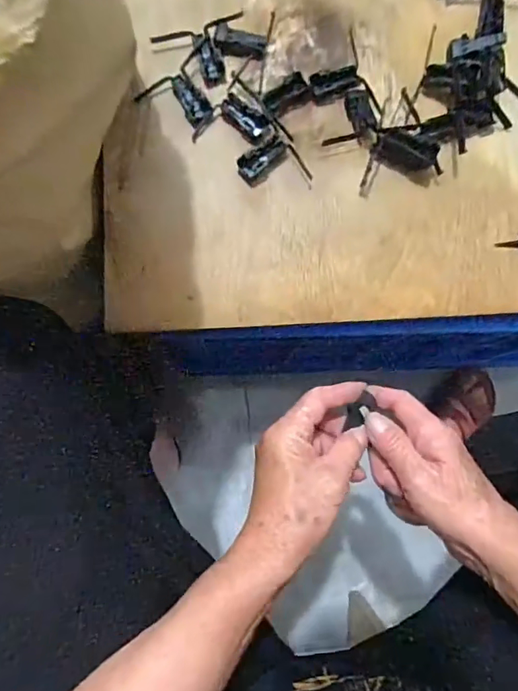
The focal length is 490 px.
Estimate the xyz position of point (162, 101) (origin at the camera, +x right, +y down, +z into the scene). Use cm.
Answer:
(-8.5, -21.5, 43.3)

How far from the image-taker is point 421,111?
43.9cm

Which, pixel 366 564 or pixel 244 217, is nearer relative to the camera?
pixel 244 217

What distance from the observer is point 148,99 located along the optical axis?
43.3cm

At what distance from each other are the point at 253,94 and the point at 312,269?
0.535 ft

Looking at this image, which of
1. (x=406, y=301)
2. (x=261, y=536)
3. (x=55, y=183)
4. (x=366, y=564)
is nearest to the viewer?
(x=261, y=536)

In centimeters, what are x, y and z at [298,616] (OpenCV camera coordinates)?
(5.3, 36.0, 65.3)

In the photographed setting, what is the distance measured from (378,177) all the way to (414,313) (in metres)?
0.125

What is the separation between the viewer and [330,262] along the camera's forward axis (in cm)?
42.4

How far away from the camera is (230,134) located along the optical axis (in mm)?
432

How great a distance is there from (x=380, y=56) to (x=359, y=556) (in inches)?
23.65

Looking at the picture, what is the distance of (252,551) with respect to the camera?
295 millimetres

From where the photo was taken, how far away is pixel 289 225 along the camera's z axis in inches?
16.76

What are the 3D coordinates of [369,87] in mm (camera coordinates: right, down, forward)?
(98, -229, 436)

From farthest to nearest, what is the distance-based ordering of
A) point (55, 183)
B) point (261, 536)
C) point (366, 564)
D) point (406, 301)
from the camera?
point (366, 564) → point (406, 301) → point (55, 183) → point (261, 536)

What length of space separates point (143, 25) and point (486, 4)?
31.6cm

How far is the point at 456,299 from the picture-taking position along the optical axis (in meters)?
0.421

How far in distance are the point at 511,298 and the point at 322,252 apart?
167 mm

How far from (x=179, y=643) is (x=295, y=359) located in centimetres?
24.0

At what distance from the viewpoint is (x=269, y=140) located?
431mm

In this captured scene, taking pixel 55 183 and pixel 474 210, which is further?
pixel 474 210

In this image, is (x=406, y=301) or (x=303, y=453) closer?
(x=303, y=453)

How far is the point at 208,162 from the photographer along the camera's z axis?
1.408 ft
